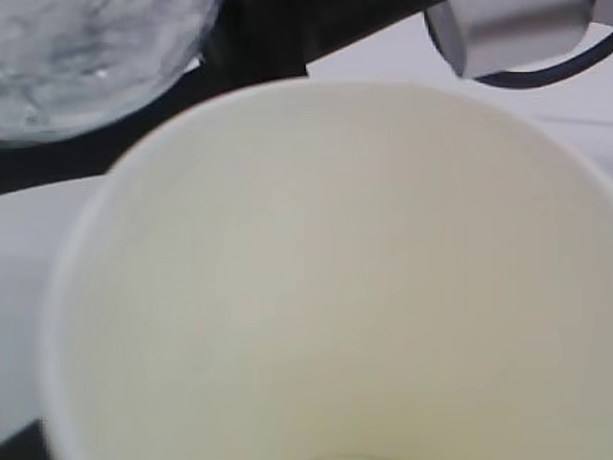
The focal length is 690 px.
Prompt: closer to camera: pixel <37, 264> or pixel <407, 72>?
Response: pixel <37, 264>

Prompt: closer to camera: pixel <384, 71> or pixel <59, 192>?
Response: pixel <59, 192>

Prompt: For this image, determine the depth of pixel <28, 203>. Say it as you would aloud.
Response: three hundred three millimetres

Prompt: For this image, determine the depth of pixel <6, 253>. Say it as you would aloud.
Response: two hundred seventy-seven millimetres

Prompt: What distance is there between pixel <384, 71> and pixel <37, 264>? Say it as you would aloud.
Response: two hundred forty-one millimetres

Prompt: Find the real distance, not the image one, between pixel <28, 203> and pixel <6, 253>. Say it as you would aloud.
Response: thirty-three millimetres

